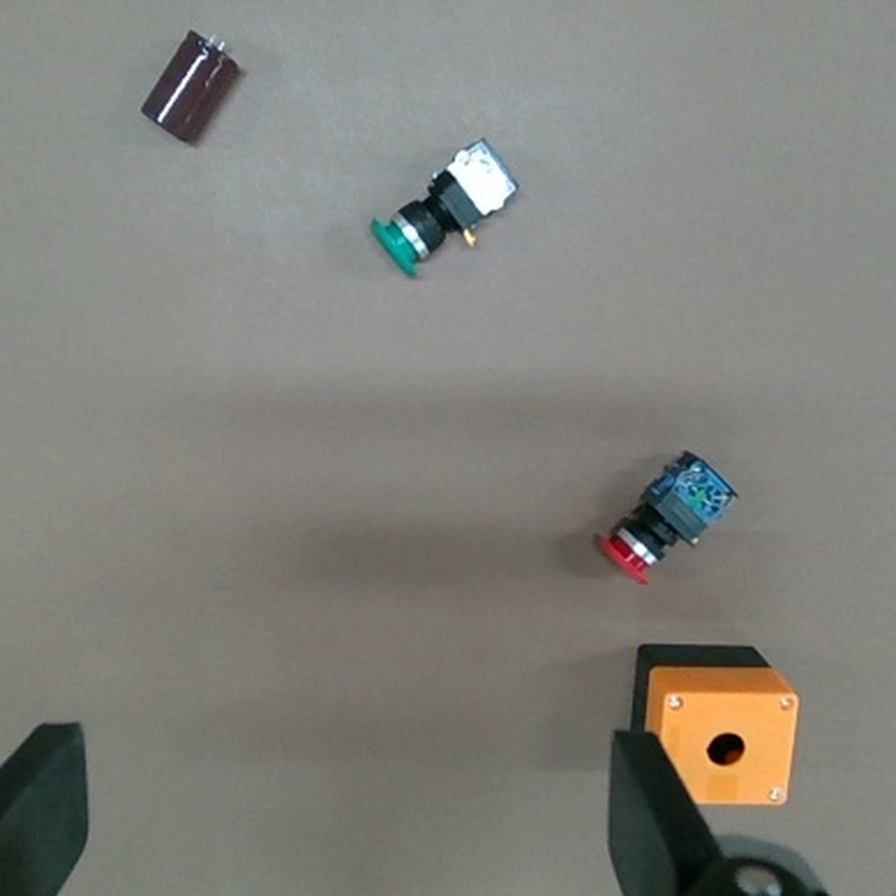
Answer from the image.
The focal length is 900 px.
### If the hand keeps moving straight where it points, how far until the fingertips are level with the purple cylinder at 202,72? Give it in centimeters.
I'd say 33.3cm.

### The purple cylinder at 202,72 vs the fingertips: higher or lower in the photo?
The purple cylinder at 202,72 is higher in the photo.

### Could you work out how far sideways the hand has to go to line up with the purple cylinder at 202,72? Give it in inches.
It comes to 3.9in left.

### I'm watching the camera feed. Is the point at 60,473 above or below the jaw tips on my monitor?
In the frame, the point at 60,473 is above the jaw tips.

